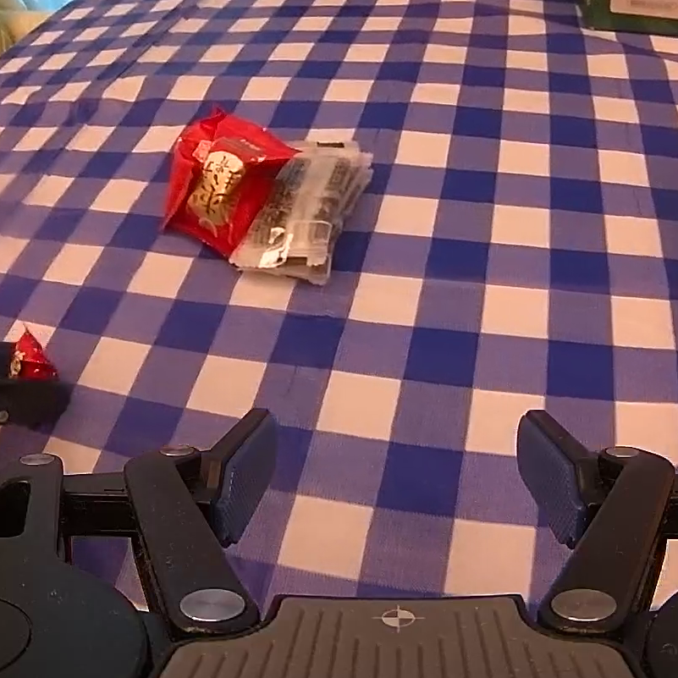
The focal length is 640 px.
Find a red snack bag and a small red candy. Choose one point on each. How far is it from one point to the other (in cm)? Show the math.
Red snack bag: at (227, 160), depth ~ 29.1 cm
Small red candy: at (29, 363), depth ~ 22.7 cm
Gap in the image plane ~ 11.5 cm
Depth gap = 29.1 - 22.7 = 6.4 cm
Total distance = sqrt(gap in the image plane**2 + depth gap**2) = sqrt(11.5**2 + 6.4**2) = 13.2 cm
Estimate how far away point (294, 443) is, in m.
0.231
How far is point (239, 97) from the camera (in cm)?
39.9
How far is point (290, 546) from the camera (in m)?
0.201
